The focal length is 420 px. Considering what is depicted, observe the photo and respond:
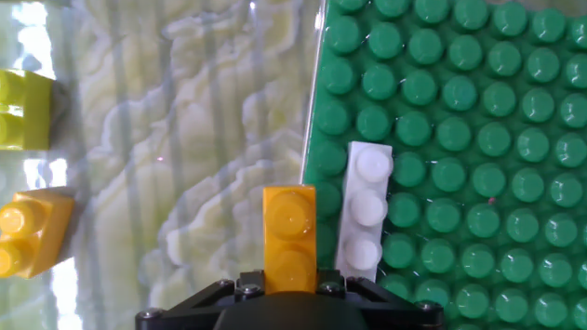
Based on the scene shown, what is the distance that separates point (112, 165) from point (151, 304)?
0.126 meters

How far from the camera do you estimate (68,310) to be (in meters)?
0.371

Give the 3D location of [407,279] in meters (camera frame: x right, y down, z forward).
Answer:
(0.088, 0.088, 0.324)

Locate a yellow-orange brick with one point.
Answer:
(289,236)

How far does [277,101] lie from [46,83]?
19.5 cm

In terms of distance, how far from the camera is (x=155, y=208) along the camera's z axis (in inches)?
14.67

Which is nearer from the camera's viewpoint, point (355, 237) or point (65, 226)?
point (355, 237)

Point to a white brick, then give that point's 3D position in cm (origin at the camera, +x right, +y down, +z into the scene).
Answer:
(364, 211), at (5.1, 3.3, 30.0)

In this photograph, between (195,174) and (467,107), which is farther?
(195,174)

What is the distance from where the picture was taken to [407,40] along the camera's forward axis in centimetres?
32.0

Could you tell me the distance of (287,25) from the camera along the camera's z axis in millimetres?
375

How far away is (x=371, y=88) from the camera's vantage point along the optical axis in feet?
1.033

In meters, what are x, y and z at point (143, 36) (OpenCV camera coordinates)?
(-0.130, -0.112, 0.368)

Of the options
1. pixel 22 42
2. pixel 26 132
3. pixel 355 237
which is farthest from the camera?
pixel 22 42

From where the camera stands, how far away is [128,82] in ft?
1.208

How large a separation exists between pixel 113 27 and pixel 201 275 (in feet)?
0.754

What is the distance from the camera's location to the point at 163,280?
374mm

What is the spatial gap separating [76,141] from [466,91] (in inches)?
12.77

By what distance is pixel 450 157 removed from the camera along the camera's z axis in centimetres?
32.4
